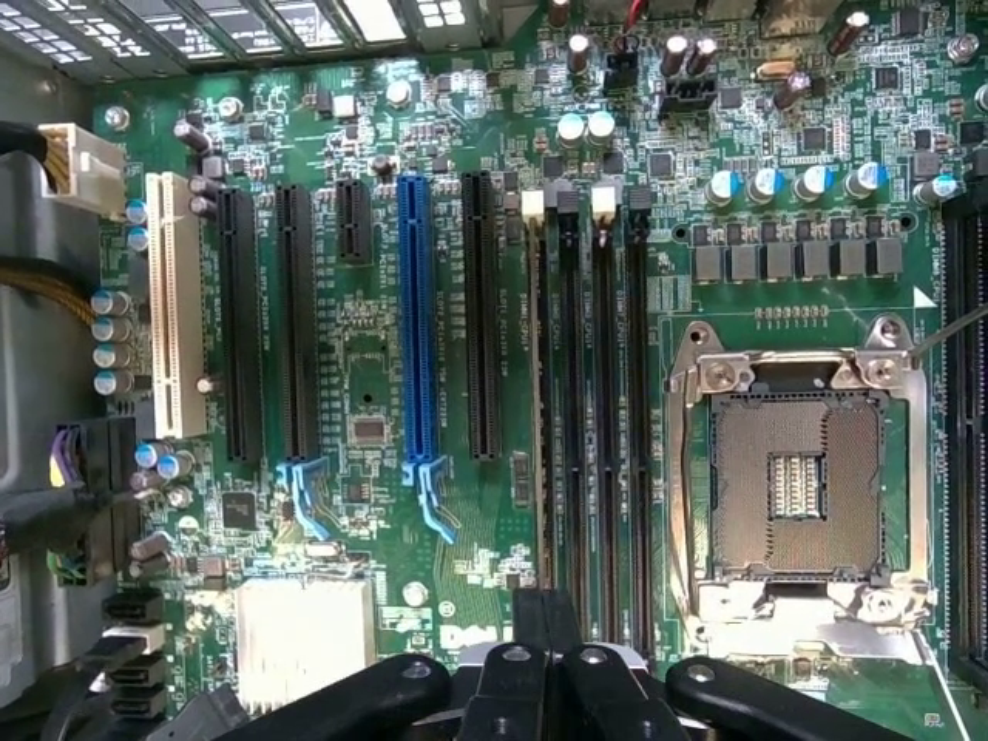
is the CPU socket thinner than 160 mm across
yes
Quick one: depth of the motherboard in mm? Reply in plain English.
Somewhere near 203 mm.
